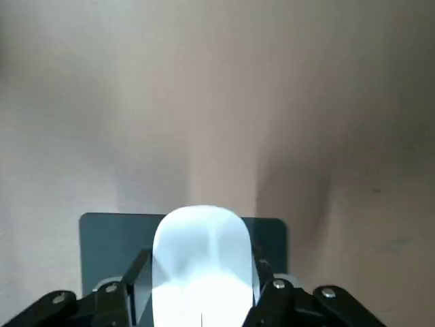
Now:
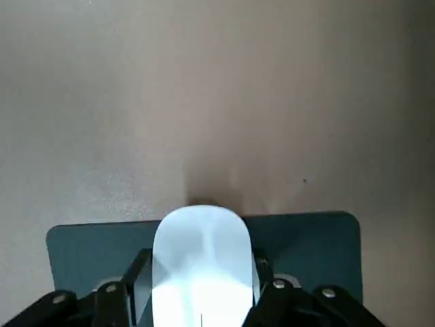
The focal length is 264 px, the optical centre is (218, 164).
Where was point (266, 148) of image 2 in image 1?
[220, 176]
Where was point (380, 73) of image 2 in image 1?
[293, 137]
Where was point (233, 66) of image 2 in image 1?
[204, 123]
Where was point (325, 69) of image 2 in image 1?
[261, 131]
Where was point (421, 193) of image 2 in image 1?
[315, 214]
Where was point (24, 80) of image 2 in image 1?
[70, 117]
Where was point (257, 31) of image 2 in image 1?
[221, 103]
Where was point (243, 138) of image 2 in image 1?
[207, 169]
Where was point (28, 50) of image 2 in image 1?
[75, 99]
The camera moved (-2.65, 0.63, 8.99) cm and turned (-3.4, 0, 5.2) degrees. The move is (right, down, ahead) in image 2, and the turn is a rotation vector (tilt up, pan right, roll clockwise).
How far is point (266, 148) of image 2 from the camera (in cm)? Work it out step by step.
In image 1: (220, 176)
Lens distortion: small
Without the rotation = (220, 176) rotated by (3.4, 0, -5.2) degrees = (220, 160)
Shift in x = 220 - 266 = -46 px
Pixels from centre = 220 - 218 = 2 px
Depth = (focal length * move right - pixels from centre * move ahead) / shift = (264 * (-2.65) - 2 * 8.99) / (-46) = (-699.6 - 17.98) / (-46) = -717.58 / (-46) = 15.6 cm
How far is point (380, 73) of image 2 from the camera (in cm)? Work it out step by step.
In image 1: (293, 137)
Lens distortion: small
Without the rotation = (293, 137) rotated by (3.4, 0, -5.2) degrees = (290, 114)
Shift in x = 290 - 380 = -90 px
Pixels from centre = 290 - 218 = 72 px
Depth = (focal length * move right - pixels from centre * move ahead) / shift = (264 * (-2.65) - 72 * 8.99) / (-90) = (-699.6 - 647.28) / (-90) = -1346.88 / (-90) = 15.0 cm
